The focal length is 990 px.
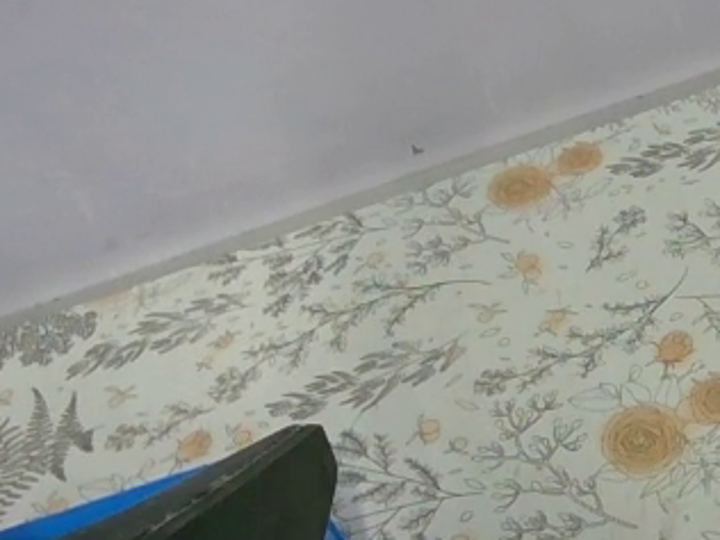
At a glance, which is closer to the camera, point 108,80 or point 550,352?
point 550,352

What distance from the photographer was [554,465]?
17.85 inches

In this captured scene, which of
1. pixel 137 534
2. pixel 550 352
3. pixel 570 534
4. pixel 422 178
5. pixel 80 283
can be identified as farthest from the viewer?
pixel 80 283

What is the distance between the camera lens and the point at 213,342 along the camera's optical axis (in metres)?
0.593

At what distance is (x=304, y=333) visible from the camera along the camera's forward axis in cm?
57.3

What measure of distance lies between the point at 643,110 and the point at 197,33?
0.877 ft

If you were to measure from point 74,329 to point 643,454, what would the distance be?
1.176ft

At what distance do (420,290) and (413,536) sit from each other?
0.157 meters

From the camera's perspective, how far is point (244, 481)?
0.123 meters

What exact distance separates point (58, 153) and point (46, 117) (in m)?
0.024

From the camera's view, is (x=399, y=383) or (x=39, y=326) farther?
(x=39, y=326)

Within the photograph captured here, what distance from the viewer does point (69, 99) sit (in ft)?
1.978

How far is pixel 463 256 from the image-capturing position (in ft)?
1.879

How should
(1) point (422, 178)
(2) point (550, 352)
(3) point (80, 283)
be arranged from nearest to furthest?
(2) point (550, 352)
(1) point (422, 178)
(3) point (80, 283)

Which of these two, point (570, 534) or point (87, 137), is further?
point (87, 137)

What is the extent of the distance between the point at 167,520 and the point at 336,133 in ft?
1.777

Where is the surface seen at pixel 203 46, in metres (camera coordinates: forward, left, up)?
(0.591, 0.081, 0.123)

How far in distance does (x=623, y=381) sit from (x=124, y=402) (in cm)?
27.7

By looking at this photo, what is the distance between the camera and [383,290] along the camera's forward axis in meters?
0.575

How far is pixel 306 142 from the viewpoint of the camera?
641 mm

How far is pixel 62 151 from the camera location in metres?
0.624

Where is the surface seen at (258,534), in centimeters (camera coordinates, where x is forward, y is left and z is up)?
(12.6, 1.2, -3.2)

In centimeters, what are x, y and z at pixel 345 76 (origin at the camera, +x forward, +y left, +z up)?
(61.5, 0.5, 11.5)
